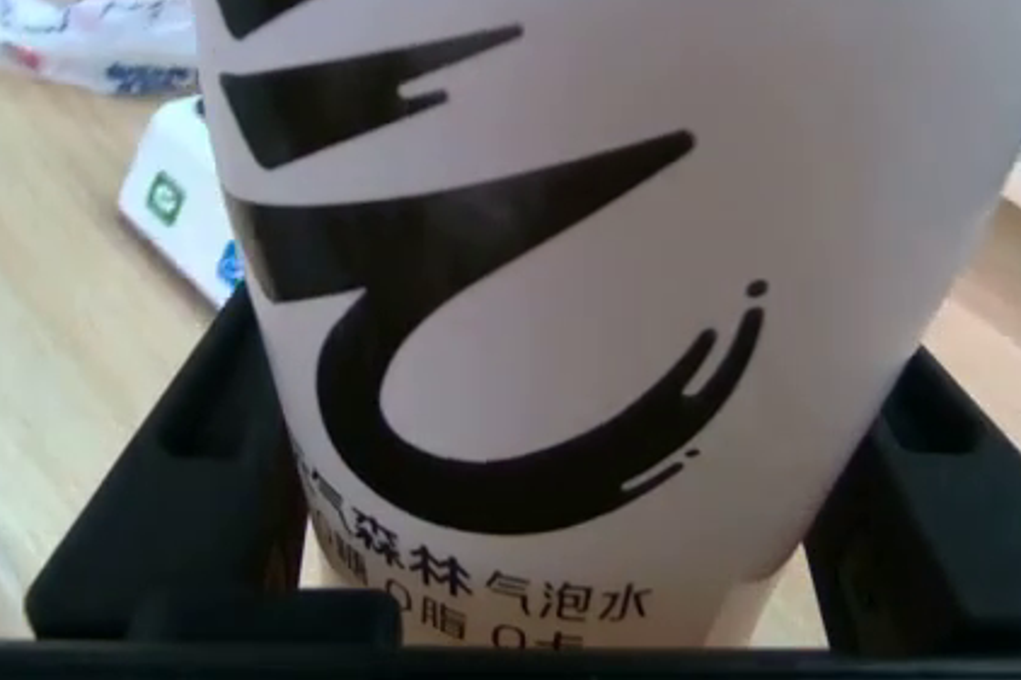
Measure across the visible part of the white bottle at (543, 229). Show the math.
Physical span ≈ 6.2 cm
Opposite edges: (235, 229), (976, 229)
Apparent span = 976 − 235 = 741 px
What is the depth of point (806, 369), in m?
0.065
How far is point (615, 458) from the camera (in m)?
0.067
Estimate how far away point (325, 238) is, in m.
0.063
